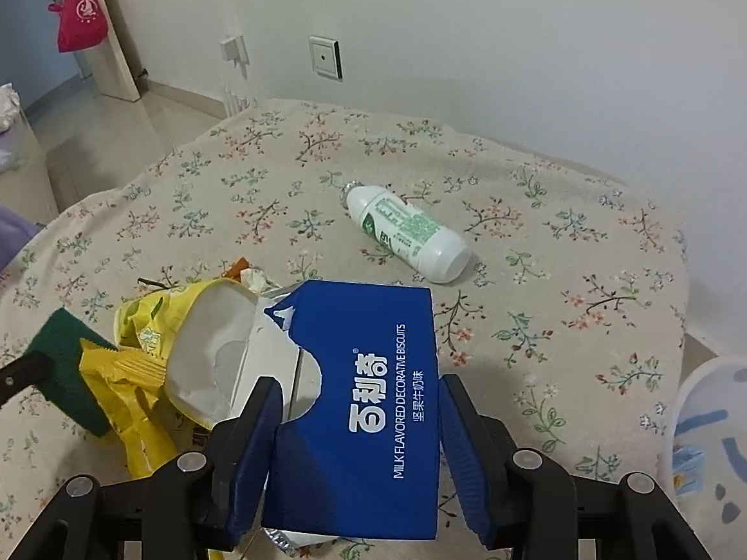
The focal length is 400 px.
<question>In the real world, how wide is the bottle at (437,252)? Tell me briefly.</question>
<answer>The bottle at (437,252): about 3.8cm.</answer>
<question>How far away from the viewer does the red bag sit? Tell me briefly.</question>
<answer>Somewhere near 117.3cm.</answer>
